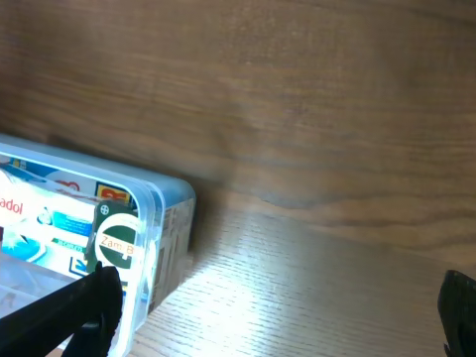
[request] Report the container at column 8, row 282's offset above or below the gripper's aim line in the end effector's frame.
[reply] Move the gripper 0.158 m down.
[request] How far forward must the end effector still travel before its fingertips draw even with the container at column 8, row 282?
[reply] 0.174 m along the approach axis.
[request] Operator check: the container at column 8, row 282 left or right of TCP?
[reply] The container at column 8, row 282? left.
